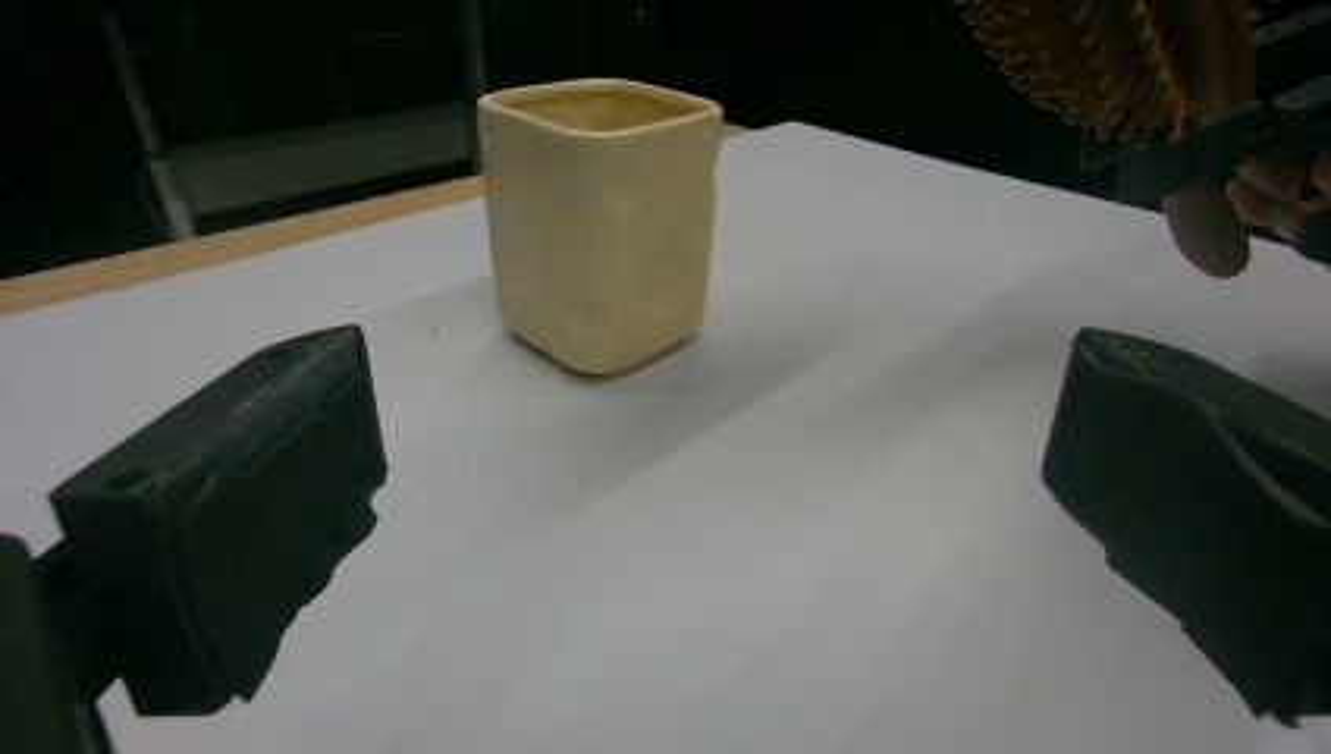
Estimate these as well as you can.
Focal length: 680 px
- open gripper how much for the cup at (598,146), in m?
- roughly 0.096 meters
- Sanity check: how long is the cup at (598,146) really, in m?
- roughly 0.137 meters
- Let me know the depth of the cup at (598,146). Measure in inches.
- roughly 9.5 inches
